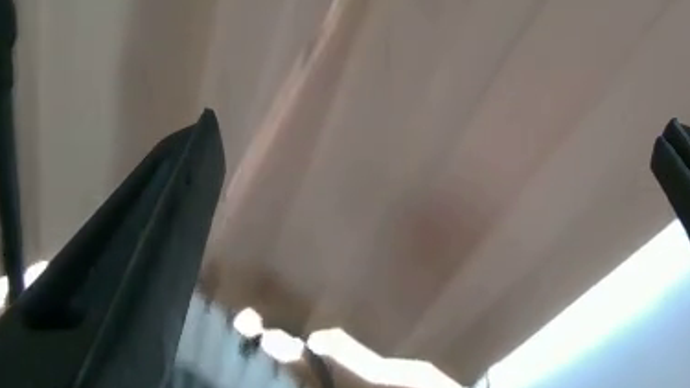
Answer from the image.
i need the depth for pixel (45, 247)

101.3 centimetres

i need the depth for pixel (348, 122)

74.8 centimetres

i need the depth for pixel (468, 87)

68.7 centimetres

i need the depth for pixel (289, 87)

71.1 centimetres

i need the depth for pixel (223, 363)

75.5 centimetres

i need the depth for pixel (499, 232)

90.7 centimetres

